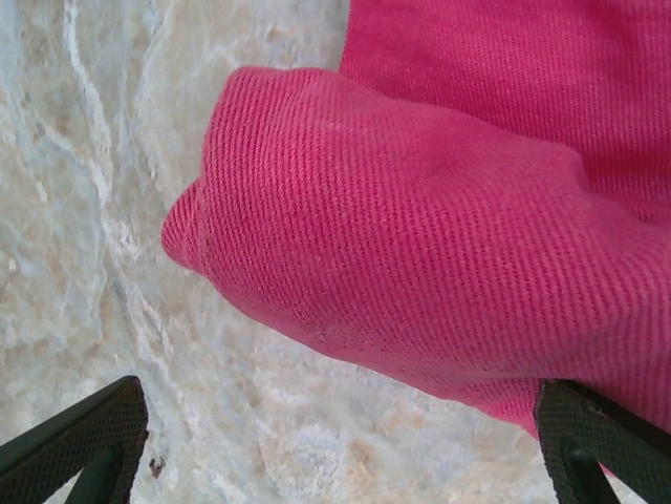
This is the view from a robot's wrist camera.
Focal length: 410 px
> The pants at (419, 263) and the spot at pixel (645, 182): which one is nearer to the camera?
the pants at (419, 263)
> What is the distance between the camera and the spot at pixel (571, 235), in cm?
~7.3 centimeters
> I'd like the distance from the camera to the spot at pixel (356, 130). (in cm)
~7.9 centimeters
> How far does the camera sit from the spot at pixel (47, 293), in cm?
~22.8 centimeters
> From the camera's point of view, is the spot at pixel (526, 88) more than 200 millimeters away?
no
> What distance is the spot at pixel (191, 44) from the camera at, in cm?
~16.5 centimeters
